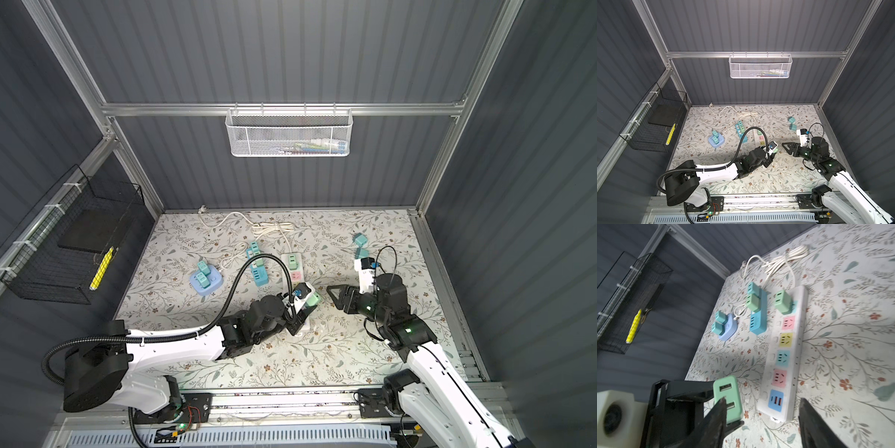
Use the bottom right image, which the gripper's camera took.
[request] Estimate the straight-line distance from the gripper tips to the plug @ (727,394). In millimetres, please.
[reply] 52mm
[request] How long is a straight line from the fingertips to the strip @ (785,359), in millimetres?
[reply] 194mm
